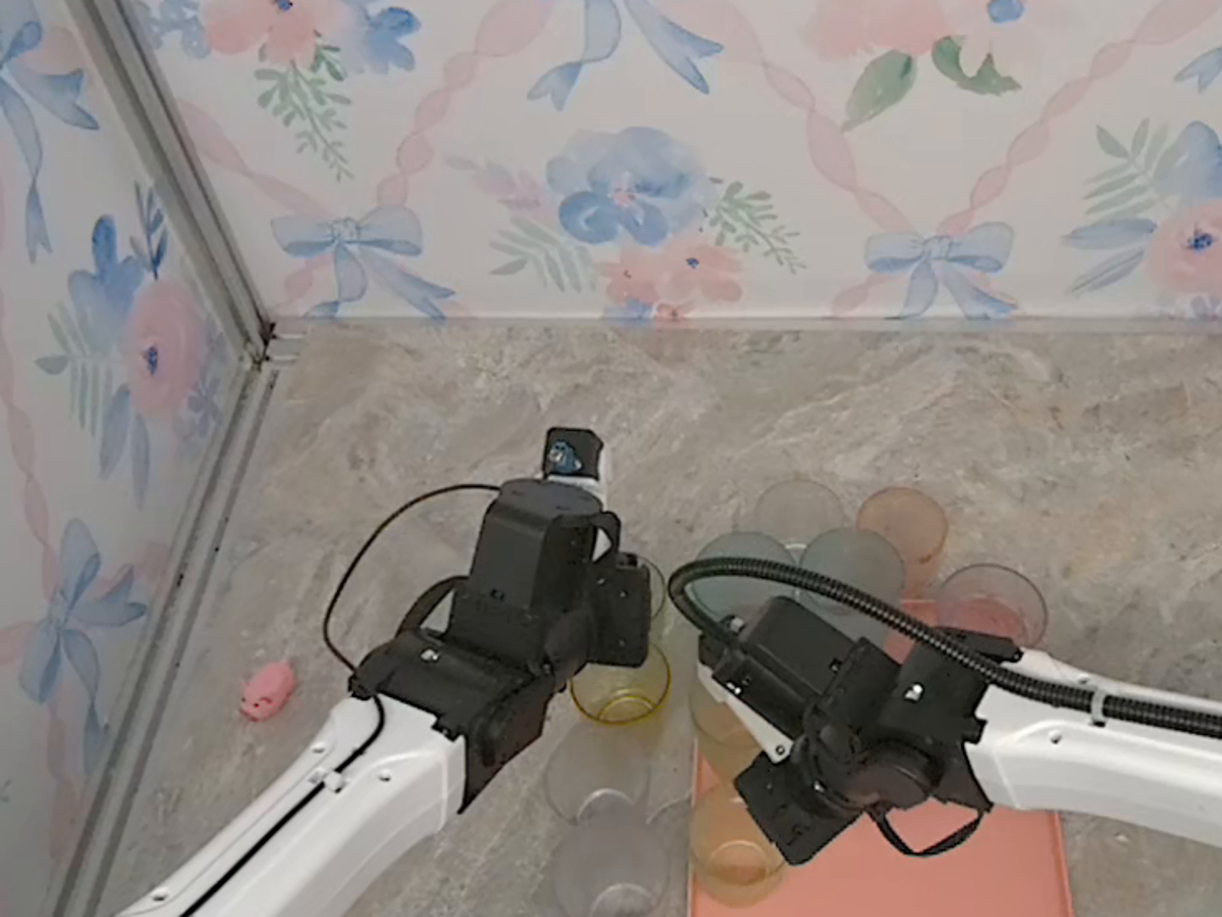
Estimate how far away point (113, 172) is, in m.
1.081
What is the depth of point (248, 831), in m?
0.501
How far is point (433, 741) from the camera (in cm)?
56.5
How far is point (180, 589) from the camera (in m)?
1.096
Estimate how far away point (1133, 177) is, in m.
1.162
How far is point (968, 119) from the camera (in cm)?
111.2
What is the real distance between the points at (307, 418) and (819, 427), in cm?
48.8
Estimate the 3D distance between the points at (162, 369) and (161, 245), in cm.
11.3
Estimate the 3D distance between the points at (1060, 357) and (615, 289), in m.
0.454
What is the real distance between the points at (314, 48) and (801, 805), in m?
0.755
